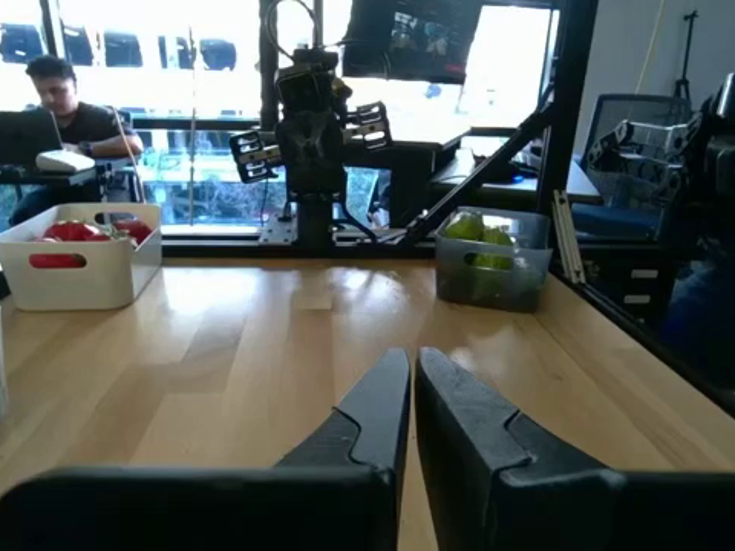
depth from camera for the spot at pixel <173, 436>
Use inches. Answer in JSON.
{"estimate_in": 14.4}
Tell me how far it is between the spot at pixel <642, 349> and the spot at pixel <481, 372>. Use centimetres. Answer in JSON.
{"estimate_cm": 19.5}
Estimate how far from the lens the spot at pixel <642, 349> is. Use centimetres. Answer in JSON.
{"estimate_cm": 52.5}
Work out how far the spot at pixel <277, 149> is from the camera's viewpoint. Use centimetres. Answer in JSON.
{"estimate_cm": 58.1}
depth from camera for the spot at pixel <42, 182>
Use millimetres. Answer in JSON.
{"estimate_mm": 1955}
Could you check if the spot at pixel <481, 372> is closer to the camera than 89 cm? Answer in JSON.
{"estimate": true}
